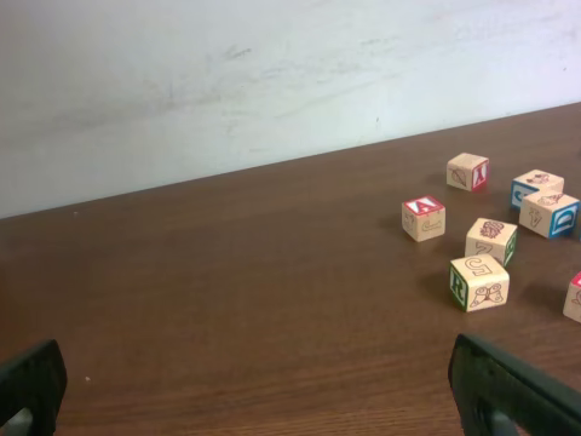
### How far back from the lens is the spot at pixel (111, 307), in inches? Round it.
That's 15 in.

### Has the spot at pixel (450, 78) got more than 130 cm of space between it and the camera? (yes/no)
no

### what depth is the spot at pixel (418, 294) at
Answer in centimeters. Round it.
Depth: 34 cm.

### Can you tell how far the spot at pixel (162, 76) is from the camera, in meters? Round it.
It's 0.56 m away.

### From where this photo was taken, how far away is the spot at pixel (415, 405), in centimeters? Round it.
Around 26 cm.

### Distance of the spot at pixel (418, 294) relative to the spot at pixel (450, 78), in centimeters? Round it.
The distance is about 39 cm.

